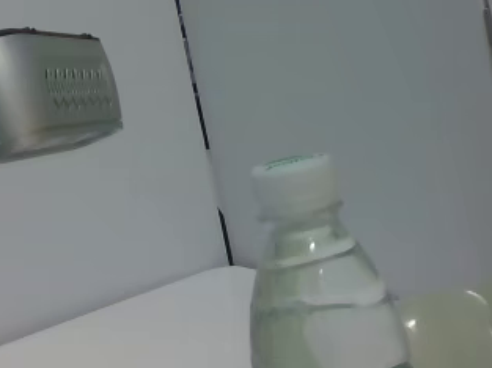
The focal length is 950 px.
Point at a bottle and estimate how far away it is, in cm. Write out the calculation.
Location: (330, 351)
Endpoints: (252, 318), (388, 295)
Size in the image = sqrt((388 - 252)**2 + (318 - 295)**2) = 138 px
True size ~ 5.2 cm
Depth = focal length * true size / size in the image = 950 * 5.2 / 138 = 35.8 cm
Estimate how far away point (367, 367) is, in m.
0.34
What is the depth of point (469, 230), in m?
0.65
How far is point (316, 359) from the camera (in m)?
0.34
